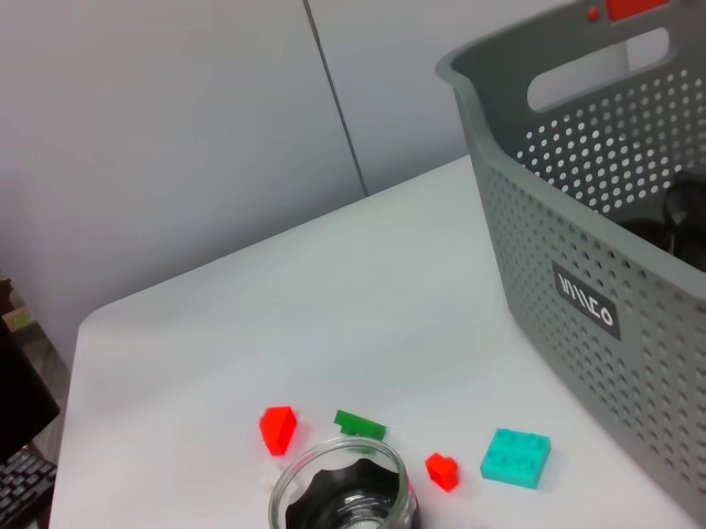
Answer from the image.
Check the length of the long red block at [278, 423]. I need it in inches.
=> 1.3 in.
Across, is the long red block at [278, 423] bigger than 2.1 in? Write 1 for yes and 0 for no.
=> 0
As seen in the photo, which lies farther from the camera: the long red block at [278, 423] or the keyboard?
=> The keyboard.
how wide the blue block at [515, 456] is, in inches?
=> 1.3 in.
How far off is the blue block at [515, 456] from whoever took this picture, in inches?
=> 15.0 in.
